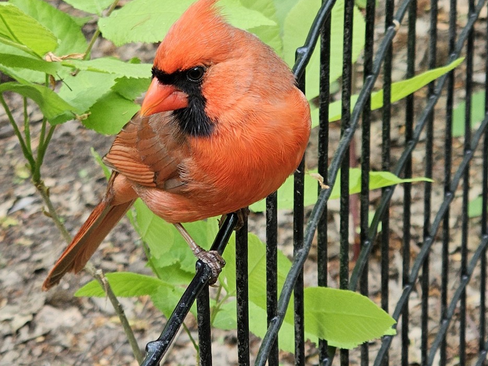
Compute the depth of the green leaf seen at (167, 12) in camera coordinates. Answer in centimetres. About 67.9 centimeters.
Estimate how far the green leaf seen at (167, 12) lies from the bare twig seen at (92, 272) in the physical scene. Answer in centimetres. About 15.7 centimeters.
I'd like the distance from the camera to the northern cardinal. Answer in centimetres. About 74.1 centimeters.
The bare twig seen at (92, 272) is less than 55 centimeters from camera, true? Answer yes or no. No.
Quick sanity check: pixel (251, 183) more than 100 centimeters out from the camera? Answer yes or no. No.
